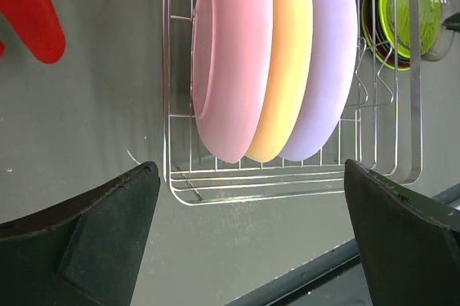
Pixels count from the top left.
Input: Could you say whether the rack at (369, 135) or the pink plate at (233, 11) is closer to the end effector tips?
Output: The pink plate
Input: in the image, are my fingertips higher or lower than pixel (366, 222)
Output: Higher
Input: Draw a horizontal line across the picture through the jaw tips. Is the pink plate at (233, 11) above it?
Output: Yes
